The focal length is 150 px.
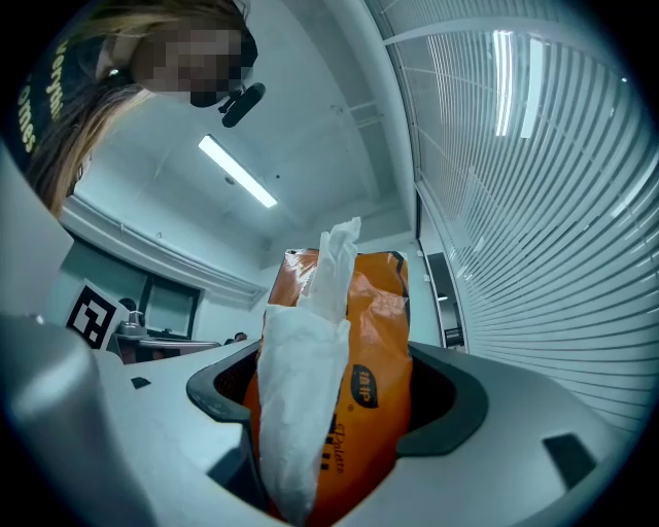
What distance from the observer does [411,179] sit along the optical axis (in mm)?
1267

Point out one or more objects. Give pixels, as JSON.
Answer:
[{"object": "packet", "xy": [360, 339]}]

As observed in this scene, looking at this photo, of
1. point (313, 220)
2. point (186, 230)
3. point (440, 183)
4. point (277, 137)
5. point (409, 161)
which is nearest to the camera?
point (440, 183)

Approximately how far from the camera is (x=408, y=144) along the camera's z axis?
0.989 meters

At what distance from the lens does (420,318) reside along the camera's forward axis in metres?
1.583

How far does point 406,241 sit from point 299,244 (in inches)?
80.40

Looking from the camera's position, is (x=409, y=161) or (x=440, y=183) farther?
(x=409, y=161)

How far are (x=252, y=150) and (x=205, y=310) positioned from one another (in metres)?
2.667

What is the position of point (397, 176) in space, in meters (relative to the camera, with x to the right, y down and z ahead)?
(1.006, -1.316, 2.037)

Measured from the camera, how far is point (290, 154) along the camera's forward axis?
1.978 metres

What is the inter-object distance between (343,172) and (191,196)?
8.726ft

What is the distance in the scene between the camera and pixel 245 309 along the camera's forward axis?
295.8cm

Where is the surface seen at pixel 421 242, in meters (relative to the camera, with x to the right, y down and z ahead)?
(1.229, -0.300, 1.916)

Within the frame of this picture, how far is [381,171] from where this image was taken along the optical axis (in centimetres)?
234.5

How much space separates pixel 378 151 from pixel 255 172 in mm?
1942

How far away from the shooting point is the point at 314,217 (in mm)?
3243

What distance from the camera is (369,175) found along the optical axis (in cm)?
230.3

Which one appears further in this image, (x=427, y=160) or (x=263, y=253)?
(x=263, y=253)
